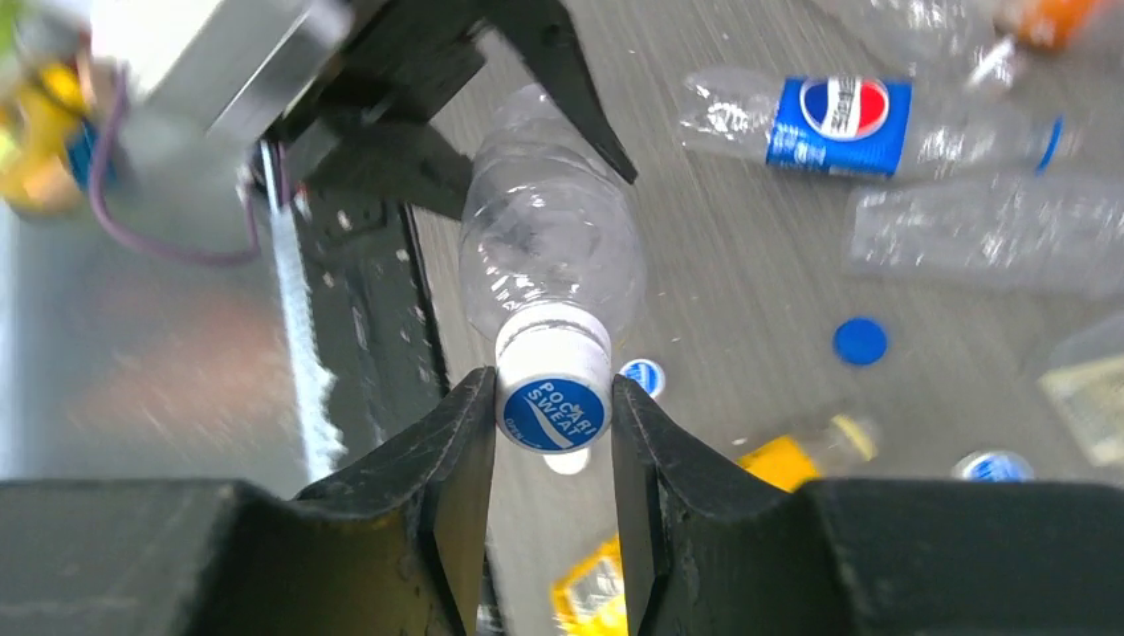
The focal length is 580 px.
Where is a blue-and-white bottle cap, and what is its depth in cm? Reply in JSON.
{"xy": [552, 341], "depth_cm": 13.9}
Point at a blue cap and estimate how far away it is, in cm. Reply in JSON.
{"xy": [860, 341], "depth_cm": 35.8}
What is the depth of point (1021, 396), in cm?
33.6
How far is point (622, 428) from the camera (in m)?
0.11
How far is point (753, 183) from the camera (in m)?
0.41
